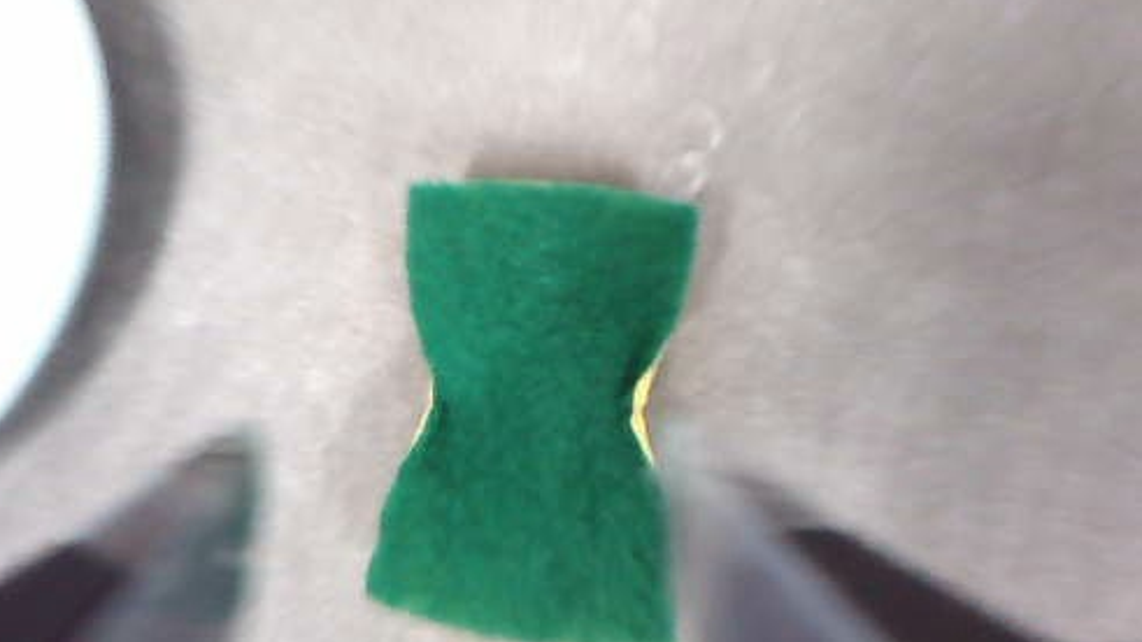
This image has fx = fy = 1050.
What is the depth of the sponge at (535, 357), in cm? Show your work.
Actual size ≈ 9.8 cm
Opposite edges: (519, 637), (545, 184)
Size in pixels = √((545 − 519)² + (637 − 184)²) = 454 px
Distance from the camera = focal length × actual size / size in pixels = 1050 × 9.8 / 454 = 22.7 cm
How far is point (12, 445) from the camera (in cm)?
27.3
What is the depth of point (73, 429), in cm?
27.3
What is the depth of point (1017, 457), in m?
0.25
